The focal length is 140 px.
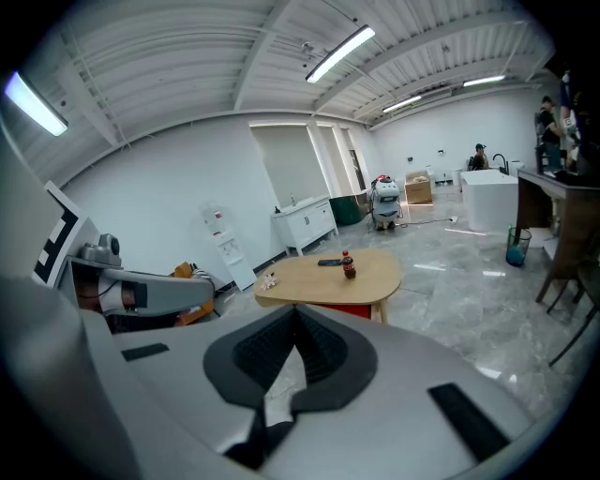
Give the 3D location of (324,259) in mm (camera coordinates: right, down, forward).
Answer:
(203, 168, 1031)

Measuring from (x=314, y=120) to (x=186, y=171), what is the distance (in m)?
3.077

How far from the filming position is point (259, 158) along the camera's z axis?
2264 mm

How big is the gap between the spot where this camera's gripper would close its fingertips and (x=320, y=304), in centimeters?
64.2

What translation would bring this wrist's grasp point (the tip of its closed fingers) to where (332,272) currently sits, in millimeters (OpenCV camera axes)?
(223, 169, 743)

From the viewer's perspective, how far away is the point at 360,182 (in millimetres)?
4224

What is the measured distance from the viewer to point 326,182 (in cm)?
333.1

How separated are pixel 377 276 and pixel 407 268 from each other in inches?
32.70

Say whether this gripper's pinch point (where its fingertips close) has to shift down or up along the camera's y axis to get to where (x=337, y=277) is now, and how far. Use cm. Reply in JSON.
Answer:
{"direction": "down", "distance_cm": 18.5}

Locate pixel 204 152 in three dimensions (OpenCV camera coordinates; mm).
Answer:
(-1429, -1302, 1770)

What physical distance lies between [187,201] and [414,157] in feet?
20.302

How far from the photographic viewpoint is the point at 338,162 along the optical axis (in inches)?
142.79

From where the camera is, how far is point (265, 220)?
7.777 feet

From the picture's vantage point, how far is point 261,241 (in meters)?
2.338

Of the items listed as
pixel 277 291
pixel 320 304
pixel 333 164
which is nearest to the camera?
pixel 320 304

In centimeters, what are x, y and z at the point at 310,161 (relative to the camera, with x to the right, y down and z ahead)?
(30.8, -173.5, 305.1)

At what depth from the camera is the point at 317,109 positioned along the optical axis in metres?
2.592

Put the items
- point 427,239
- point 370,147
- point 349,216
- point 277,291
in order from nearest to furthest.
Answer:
1. point 277,291
2. point 427,239
3. point 349,216
4. point 370,147

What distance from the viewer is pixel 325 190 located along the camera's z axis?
332.0cm

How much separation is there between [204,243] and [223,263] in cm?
42.2

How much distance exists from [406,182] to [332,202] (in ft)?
6.316

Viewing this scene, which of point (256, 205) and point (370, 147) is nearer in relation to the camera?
point (256, 205)

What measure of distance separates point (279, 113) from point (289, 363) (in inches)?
150.53

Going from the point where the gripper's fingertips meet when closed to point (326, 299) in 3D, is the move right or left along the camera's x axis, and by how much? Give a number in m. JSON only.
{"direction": "right", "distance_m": 0.151}

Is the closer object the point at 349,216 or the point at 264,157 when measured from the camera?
the point at 264,157

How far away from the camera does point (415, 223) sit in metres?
1.866
